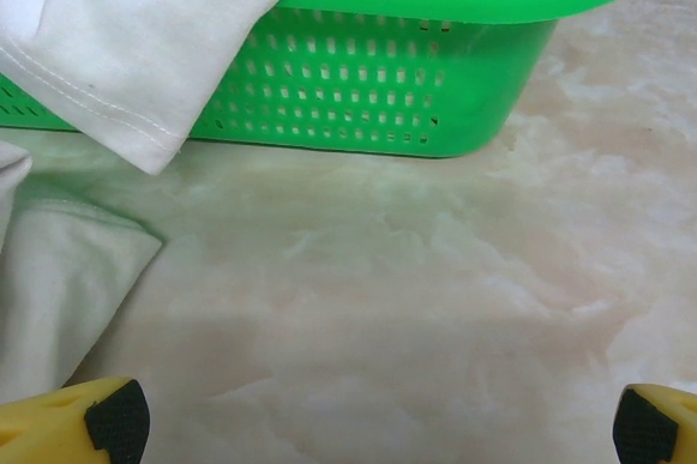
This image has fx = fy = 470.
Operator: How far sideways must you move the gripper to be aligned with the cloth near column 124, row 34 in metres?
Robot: 0.075 to the left
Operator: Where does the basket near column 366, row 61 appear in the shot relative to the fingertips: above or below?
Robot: above
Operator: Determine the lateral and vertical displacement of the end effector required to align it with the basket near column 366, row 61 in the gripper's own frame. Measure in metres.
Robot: 0.005 to the left, 0.052 up
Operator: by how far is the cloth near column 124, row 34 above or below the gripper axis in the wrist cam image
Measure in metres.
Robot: 0.064 up
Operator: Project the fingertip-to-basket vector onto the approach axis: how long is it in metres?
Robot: 0.114
